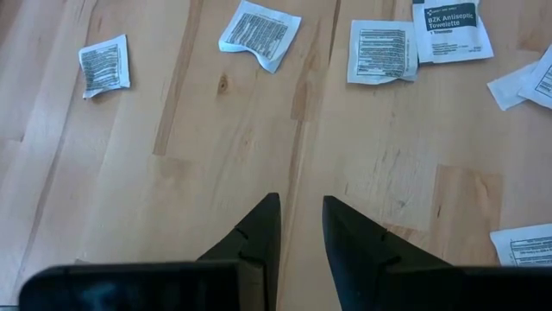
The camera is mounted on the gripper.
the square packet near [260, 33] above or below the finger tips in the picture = above
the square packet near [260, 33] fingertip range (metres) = 0.176
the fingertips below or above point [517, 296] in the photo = above
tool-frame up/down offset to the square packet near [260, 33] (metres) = up by 0.074
